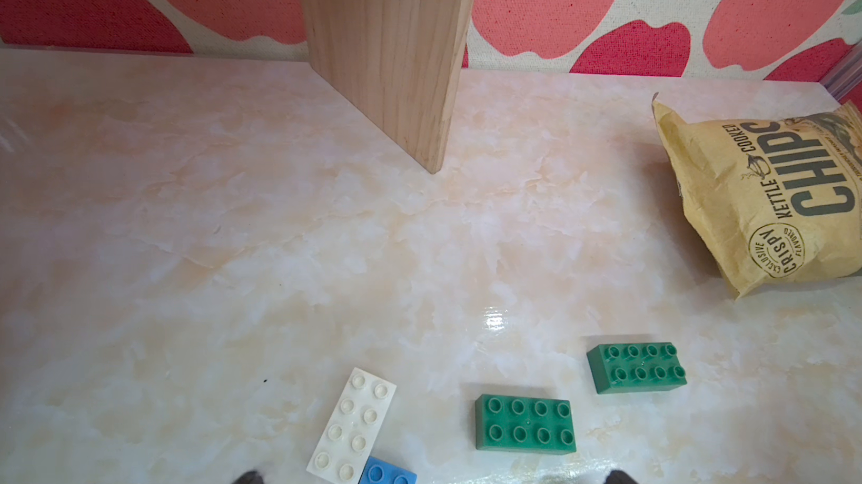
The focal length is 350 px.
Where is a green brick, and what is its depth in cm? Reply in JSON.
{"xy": [518, 423], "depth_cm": 23.7}
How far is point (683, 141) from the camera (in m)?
0.35
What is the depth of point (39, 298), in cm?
25.1
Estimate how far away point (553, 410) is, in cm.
24.3
